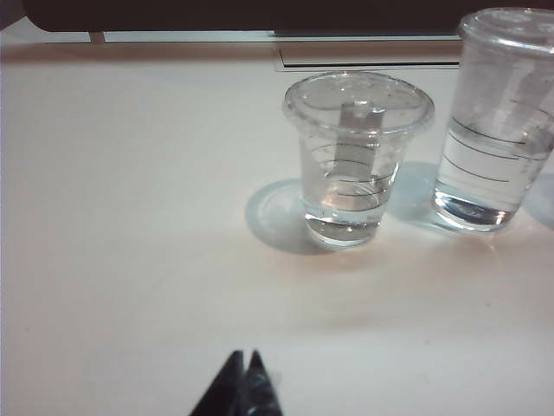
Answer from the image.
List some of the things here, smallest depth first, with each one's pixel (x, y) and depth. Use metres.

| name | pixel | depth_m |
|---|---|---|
| clear plastic cup | [355, 129] | 0.234 |
| clear plastic cup | [499, 137] | 0.264 |

